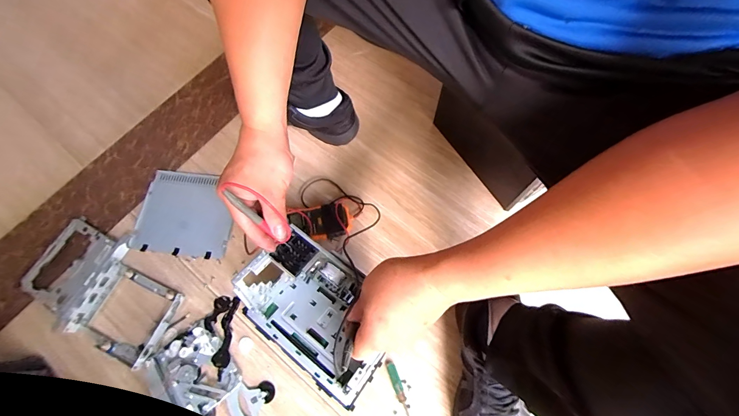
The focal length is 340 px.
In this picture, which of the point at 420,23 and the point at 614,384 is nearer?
the point at 614,384

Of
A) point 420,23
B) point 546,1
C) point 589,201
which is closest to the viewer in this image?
point 589,201

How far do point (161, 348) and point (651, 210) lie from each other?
25.22 inches

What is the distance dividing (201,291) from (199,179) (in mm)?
216

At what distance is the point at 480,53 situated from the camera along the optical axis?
30.5cm

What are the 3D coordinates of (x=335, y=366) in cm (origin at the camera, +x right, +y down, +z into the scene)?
(-4.9, 23.0, 48.6)

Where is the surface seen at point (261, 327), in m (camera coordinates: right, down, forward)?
(-0.161, 0.178, 0.503)

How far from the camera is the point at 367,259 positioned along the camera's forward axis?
59.5 centimetres

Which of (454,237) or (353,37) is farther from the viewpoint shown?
(353,37)

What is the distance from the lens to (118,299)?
0.577 metres

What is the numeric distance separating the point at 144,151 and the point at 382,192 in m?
0.490

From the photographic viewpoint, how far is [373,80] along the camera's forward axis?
2.400ft

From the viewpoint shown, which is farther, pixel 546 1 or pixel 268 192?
pixel 268 192

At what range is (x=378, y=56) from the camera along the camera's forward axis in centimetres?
73.7

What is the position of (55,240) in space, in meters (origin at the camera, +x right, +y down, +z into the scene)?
(-0.563, 0.057, 0.602)

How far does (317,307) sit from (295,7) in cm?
40.5

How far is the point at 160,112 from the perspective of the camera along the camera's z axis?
71.2cm

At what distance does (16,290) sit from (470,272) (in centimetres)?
78.2

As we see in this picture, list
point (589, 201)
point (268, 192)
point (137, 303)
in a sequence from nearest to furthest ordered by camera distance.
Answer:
point (589, 201) < point (268, 192) < point (137, 303)

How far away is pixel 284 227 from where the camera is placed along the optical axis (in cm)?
36.8

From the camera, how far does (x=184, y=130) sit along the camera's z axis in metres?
0.695

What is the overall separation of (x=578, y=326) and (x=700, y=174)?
0.732 ft

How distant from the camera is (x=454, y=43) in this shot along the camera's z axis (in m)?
0.312
